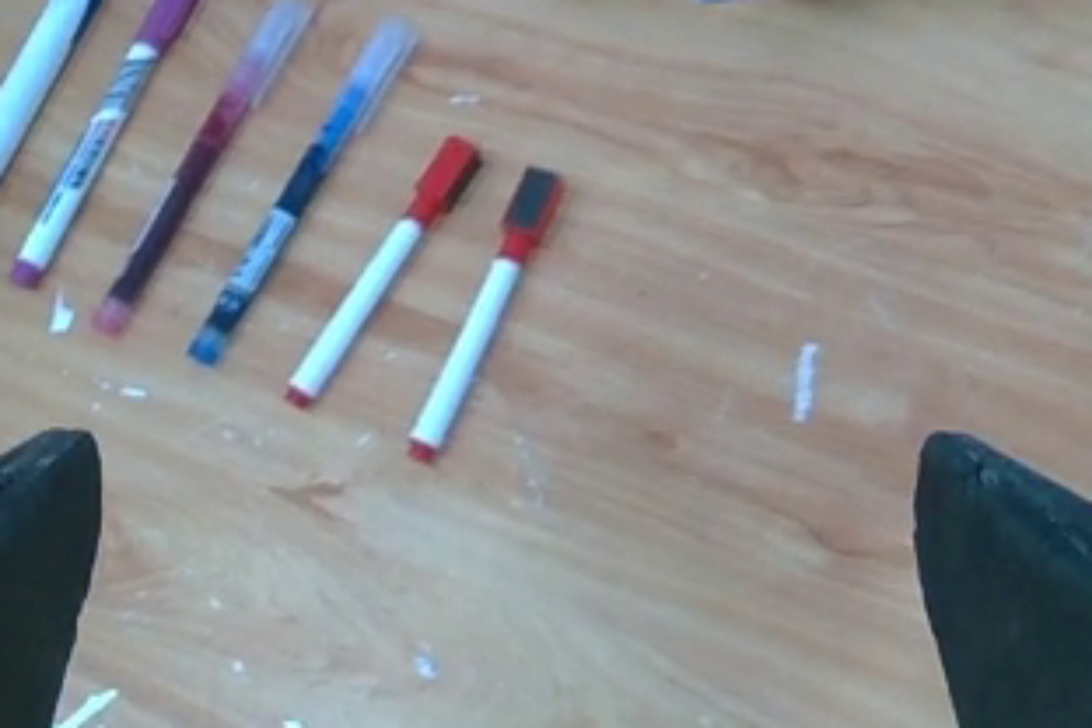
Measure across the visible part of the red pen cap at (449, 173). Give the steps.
Actual span ~ 3.3 cm
Opposite edges: (418, 223), (470, 140)
Span in pixels = sqrt((470 - 418)**2 + (223 - 140)**2) = 98 px
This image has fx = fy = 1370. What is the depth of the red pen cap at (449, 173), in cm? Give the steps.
Distance from the camera = focal length * actual span / span in pixels = 1370 * 3.3 / 98 = 46.1 cm
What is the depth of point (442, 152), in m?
0.463
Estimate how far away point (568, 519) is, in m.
0.418
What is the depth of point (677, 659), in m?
0.396
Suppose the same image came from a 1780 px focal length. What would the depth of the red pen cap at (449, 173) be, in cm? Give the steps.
Distance from the camera = focal length * actual span / span in pixels = 1780 * 3.3 / 98 = 59.9 cm
